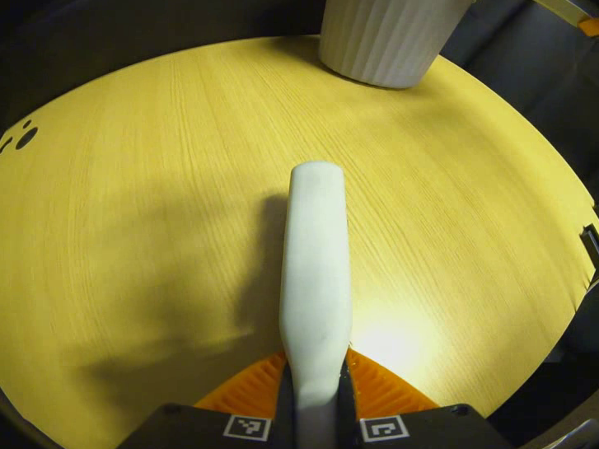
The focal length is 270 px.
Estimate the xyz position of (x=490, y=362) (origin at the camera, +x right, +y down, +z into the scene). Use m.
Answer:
(0.164, 0.136, 0.153)

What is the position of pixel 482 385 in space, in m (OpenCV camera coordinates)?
(0.154, 0.155, 0.142)

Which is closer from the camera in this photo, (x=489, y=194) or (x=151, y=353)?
(x=151, y=353)

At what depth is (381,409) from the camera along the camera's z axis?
0.241 feet

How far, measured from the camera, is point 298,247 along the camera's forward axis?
4.95 inches

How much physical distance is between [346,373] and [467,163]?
0.293 m

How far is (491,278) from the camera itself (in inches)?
7.60

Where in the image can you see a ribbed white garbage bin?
[391,17]

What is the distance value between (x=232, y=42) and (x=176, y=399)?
0.581m

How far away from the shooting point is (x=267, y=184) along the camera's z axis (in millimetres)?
220

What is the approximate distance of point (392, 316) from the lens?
0.173m

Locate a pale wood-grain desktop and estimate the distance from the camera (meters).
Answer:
(132, 203), 0.198 meters

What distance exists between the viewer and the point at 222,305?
0.168 m

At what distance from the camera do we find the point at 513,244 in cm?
21.4

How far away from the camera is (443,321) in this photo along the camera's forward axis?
0.172 meters

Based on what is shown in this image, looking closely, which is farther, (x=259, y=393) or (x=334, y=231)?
(x=334, y=231)

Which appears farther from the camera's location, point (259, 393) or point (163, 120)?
point (163, 120)

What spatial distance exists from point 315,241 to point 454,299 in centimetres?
14.5

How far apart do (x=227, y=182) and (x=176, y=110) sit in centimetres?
14.7
